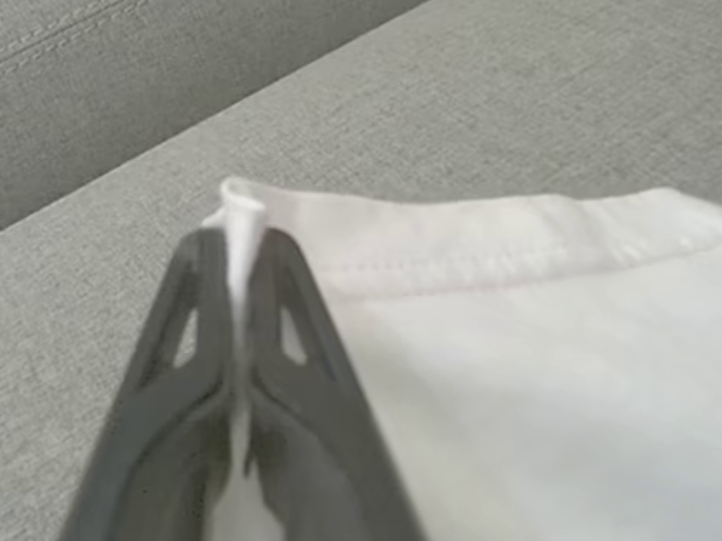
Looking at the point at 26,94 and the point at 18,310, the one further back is the point at 26,94.
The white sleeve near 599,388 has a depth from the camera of 0.168 m.
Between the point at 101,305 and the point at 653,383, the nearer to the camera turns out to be the point at 653,383.
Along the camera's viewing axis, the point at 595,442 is 0.163 m out.
